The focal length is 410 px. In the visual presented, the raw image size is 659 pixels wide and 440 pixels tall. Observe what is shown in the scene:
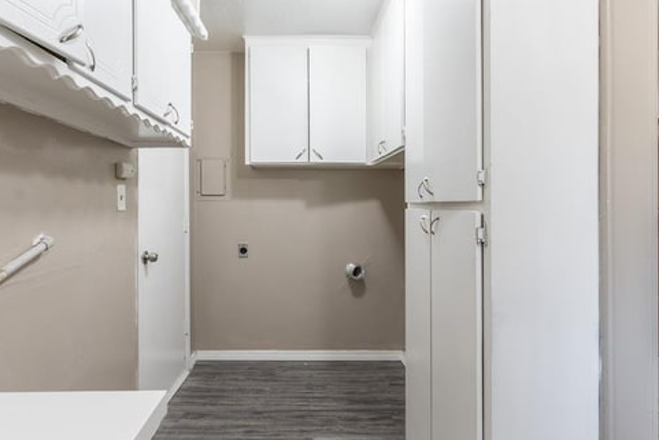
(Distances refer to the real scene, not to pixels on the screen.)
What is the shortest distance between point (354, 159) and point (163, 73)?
164 centimetres

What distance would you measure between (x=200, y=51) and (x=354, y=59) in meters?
1.18

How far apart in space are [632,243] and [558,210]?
199 millimetres

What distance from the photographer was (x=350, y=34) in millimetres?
2760

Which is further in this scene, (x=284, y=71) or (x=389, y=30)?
(x=284, y=71)

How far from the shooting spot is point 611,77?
1097 mm

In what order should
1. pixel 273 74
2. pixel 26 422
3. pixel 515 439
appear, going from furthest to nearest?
1. pixel 273 74
2. pixel 515 439
3. pixel 26 422

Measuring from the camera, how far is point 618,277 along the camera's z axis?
3.66ft

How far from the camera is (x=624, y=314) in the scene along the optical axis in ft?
3.68

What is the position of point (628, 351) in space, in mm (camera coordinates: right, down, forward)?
(774, 340, 1127)

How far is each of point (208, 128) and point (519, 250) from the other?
8.37ft

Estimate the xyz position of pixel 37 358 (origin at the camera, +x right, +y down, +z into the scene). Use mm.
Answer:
(-897, 423, 1201)

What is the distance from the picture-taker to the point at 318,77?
2.79 m

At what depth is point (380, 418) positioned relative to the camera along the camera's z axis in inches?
91.5

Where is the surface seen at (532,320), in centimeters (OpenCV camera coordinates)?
(54, 27, 114)

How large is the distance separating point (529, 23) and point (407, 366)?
149cm

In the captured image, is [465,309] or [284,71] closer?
[465,309]

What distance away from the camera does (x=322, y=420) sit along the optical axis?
7.49ft

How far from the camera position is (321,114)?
281cm

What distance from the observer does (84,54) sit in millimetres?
844

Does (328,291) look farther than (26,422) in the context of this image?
Yes

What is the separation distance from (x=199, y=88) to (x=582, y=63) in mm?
2637

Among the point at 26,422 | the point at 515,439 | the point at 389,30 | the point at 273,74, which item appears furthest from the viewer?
the point at 273,74
